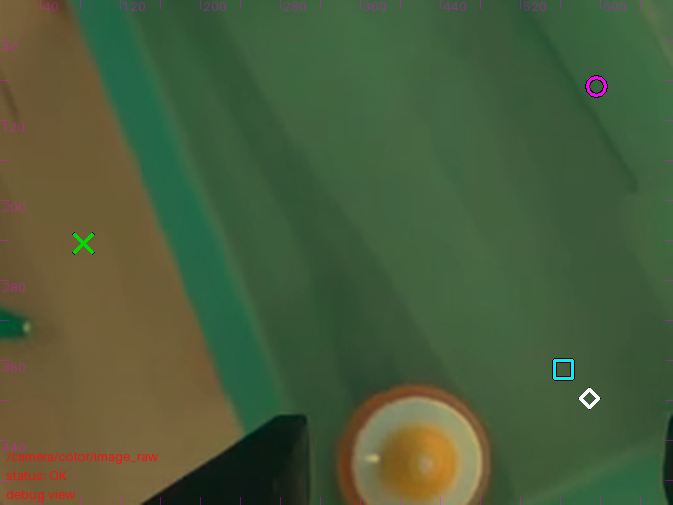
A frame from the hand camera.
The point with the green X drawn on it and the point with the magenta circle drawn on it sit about 180 mm from each other.
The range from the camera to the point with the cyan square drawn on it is 264 mm.
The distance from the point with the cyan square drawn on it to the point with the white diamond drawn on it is 12 mm.
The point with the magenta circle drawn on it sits 286 mm from the camera.
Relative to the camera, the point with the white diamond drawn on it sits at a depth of 261 mm.
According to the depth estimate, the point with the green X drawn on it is 283 mm from the camera.
